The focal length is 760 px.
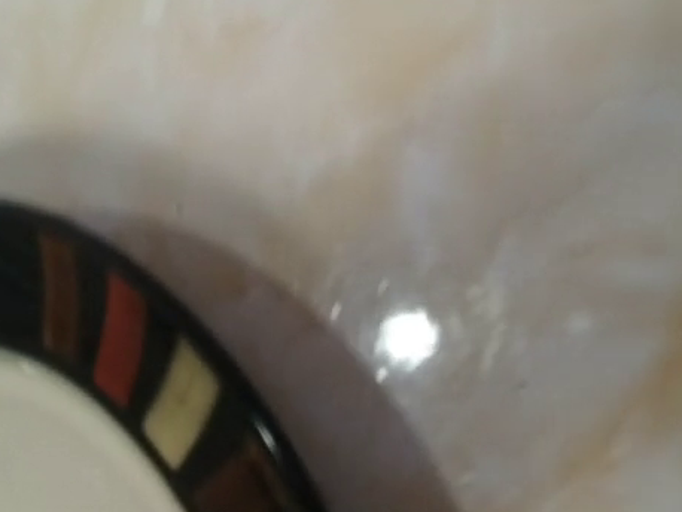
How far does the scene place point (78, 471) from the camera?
164mm

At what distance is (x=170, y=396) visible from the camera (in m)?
0.131

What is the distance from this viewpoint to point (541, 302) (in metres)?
0.122

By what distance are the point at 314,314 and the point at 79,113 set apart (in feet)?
0.259

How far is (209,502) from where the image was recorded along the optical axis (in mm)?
129

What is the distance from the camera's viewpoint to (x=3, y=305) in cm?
15.4

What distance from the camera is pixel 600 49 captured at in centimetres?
12.0

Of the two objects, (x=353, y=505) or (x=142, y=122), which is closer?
(x=353, y=505)

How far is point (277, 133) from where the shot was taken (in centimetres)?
14.7

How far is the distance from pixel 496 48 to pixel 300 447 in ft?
0.266

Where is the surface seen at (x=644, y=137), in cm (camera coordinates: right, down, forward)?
(4.9, -1.9, 11.6)

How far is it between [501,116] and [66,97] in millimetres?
106

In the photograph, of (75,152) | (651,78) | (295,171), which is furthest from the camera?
(75,152)

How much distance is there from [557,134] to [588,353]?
3.6cm

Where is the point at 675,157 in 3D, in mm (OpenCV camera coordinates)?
(53, -16, 114)

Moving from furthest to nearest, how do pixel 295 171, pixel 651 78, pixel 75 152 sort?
1. pixel 75 152
2. pixel 295 171
3. pixel 651 78

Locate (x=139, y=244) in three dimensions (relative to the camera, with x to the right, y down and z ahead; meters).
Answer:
(-0.044, -0.002, 0.161)

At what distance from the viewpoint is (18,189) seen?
181 millimetres

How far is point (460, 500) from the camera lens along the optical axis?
0.412 feet

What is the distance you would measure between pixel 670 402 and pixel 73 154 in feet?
0.452
